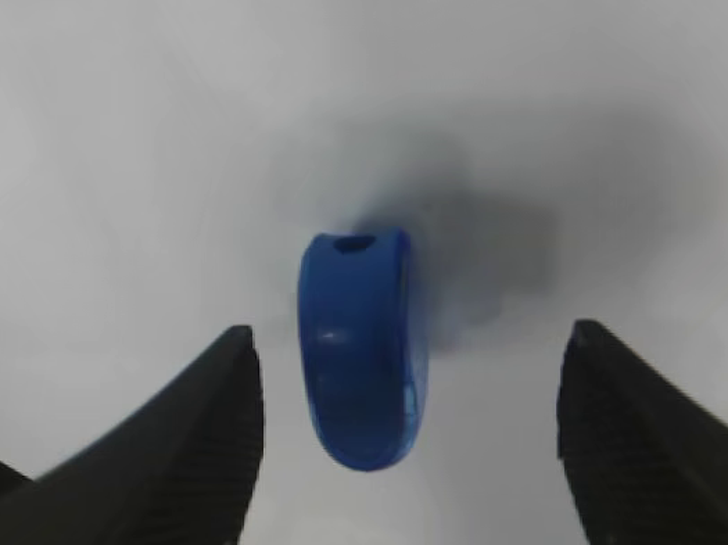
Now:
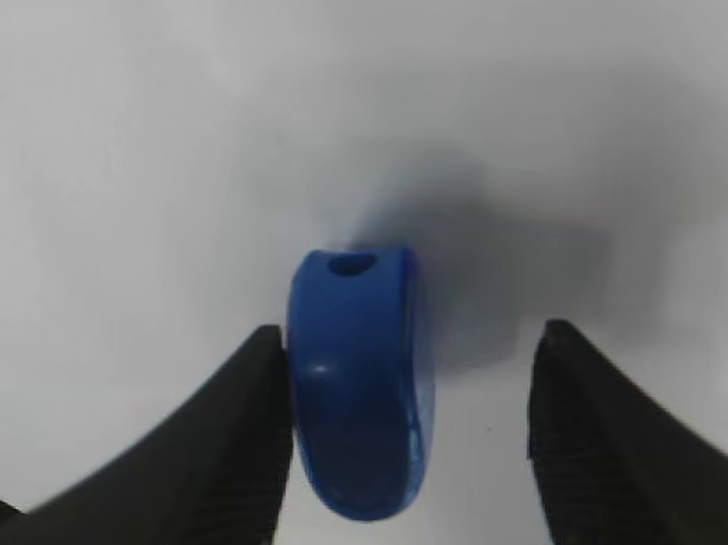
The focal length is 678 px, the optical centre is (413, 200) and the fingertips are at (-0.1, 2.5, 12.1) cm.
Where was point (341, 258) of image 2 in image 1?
[345, 239]
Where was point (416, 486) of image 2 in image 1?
[413, 434]
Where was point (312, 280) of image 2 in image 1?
[319, 258]
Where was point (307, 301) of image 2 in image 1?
[314, 276]
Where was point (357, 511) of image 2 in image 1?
[359, 459]
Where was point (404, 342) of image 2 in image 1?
[399, 311]
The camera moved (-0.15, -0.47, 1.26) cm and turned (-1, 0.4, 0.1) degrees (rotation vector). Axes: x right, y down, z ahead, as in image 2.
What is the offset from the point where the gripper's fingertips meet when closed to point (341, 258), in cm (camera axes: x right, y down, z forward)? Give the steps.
Match in image 1: (345, 239)
Lens distortion: small
With the camera's turn undone = (345, 239) rotated by (1, -0.4, -0.1) degrees = (340, 227)
Parallax in y = 227 − 258 = -31 px
Pixels from centre = 227 − 200 = 27 px
Depth = (focal length × move down − pixels from centre × move ahead) ÷ parallax = (678 × (-0.47) − 27 × 1.26) ÷ (-31) = (-318.66 − 34.02) ÷ (-31) = -352.68 ÷ (-31) = 11.4 cm
Right of the camera = (x − centre x) × depth ÷ focal length = (341 − 413) × 11.4 ÷ 678 = -1.2 cm
Down from the camera = (y − centre y) × depth ÷ focal length = (258 − 200) × 11.4 ÷ 678 = 1.0 cm
Offset = (right, down, depth) − fingertips = (-1.2, 1.0, 11.4) − (-0.1, 2.5, 12.1) = (-1.1, -1.5, -0.7) cm
If I closed now, would that point be between the fingertips? maybe
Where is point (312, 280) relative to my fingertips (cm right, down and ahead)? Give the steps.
Match in image 1: (319, 258)
Lens distortion: small
With the camera's turn undone = (319, 258) rotated by (1, -0.4, -0.1) degrees = (314, 246)
Parallax in y = 246 − 280 = -34 px
Pixels from centre = 246 − 200 = 46 px
Depth = (focal length × move down − pixels from centre × move ahead) ÷ parallax = (678 × (-0.47) − 46 × 1.26) ÷ (-34) = (-318.66 − 57.96) ÷ (-34) = -376.62 ÷ (-34) = 11.1 cm
Right of the camera = (x − centre x) × depth ÷ focal length = (312 − 413) × 11.1 ÷ 678 = -1.7 cm
Down from the camera = (y − centre y) × depth ÷ focal length = (280 − 200) × 11.1 ÷ 678 = 1.3 cm
Offset = (right, down, depth) − fingertips = (-1.7, 1.3, 11.1) − (-0.1, 2.5, 12.1) = (-1.6, -1.2, -1.0) cm
If I closed now, would that point be between the fingertips? maybe
